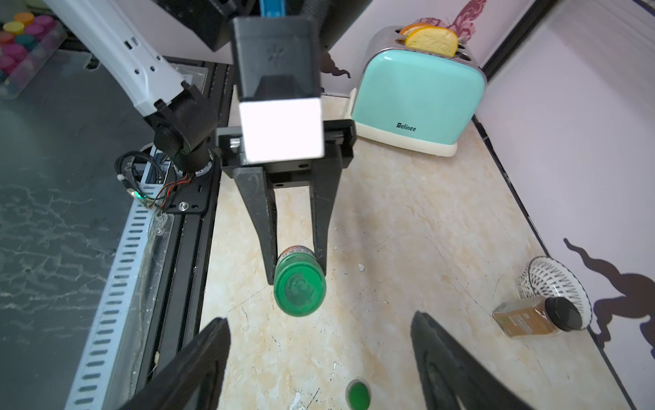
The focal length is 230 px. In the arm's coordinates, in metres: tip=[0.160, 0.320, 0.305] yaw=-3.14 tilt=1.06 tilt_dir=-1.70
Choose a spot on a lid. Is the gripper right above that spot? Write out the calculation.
Lid: at (299, 284)
Spot straight below the gripper: (275, 349)
Error right in the image ≈ -0.005 m, after correcting for the viewing angle (in raw pixels, the point is right of the landing spot)
Error up in the image ≈ 0.026 m
Image right, in the arm's axes = (cos(yaw), sin(yaw)) = (cos(-3.14), sin(-3.14)) = (-1.000, -0.002)
Image up, in the arm's axes = (-sin(yaw), cos(yaw)) = (0.002, -1.000)
Move = error right × image right + error up × image up = -0.005 × (-1.000, -0.002) + 0.026 × (0.002, -1.000) = (0.005, -0.026) m
New position = tip + move = (0.160, 0.320) + (0.005, -0.026) = (0.165, 0.294) m
Distance to move = √(0.005² + (-0.026)²) = 0.026 m
Lined up (within 0.02 m)? 0.026 ≥ 0.02, so no
